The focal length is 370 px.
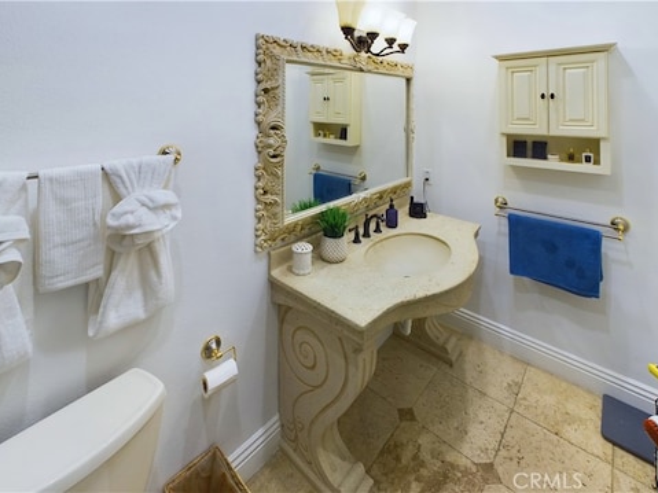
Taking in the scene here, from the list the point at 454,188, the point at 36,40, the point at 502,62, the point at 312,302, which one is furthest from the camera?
the point at 454,188

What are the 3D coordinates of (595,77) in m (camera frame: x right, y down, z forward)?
(1.11, -0.71, 1.53)

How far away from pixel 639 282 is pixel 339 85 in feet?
5.30

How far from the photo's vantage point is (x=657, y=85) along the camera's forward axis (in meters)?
1.46

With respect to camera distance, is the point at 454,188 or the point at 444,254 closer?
the point at 444,254

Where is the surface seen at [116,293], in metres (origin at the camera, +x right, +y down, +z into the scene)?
(-0.54, 0.12, 0.94)

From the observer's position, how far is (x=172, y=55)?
1000mm

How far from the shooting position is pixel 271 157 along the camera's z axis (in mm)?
1287

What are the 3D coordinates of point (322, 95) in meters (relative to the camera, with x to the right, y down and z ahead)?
(-0.03, -0.62, 1.51)

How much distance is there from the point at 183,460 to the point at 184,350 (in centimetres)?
42

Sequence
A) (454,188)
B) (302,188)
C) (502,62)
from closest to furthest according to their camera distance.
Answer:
(302,188), (502,62), (454,188)

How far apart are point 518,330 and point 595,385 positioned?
0.43m

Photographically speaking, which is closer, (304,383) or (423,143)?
(304,383)

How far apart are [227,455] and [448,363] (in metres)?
1.30

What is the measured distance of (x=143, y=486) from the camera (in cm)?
94

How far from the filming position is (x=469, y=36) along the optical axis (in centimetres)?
195

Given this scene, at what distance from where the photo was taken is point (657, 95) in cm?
147

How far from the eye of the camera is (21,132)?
787 mm

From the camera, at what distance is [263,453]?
156cm

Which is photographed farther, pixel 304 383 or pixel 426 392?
pixel 426 392

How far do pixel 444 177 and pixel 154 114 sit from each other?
1.68m

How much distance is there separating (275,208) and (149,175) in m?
0.49

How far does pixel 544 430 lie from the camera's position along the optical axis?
1.70m
